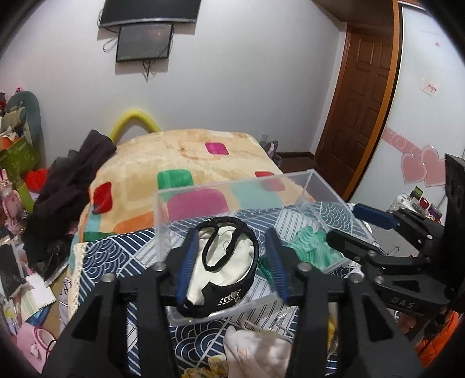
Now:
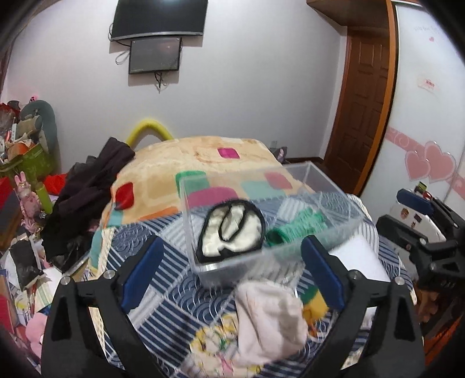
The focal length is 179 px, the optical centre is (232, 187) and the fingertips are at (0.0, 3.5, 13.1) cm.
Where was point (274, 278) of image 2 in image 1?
[268, 313]
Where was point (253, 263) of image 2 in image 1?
[243, 306]
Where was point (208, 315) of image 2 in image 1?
[193, 352]
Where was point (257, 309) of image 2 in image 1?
[249, 361]
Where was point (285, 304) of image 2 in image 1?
[276, 352]
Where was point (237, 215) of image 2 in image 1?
[224, 237]
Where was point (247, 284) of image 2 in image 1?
[237, 334]
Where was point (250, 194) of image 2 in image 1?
[241, 200]
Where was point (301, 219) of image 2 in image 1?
[300, 239]
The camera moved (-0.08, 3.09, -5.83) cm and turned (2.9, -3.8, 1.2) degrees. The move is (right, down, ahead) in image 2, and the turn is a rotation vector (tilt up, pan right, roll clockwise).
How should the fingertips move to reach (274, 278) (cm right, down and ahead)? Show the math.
In image 1: (268, 313)
Lens distortion: too large to triangulate
Estimated depth ≈ 22.2 cm
Right of the camera ≈ 5.9 cm
Down from the camera ≈ 12.6 cm
Offset = (right, down, depth) − fingertips = (5.9, 12.6, 22.2) − (0.0, 3.5, 13.1) = (5.9, 9.1, 9.1) cm
Is that point where the fingertips would close? no
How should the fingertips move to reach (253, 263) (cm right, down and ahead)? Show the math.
In image 1: (243, 306)
Lens distortion: too large to triangulate
Estimated depth ≈ 18.5 cm
Right of the camera ≈ 2.3 cm
Down from the camera ≈ 8.4 cm
Offset = (right, down, depth) − fingertips = (2.3, 8.4, 18.5) − (0.0, 3.5, 13.1) = (2.3, 4.9, 5.4) cm
Is that point where the fingertips would close? no
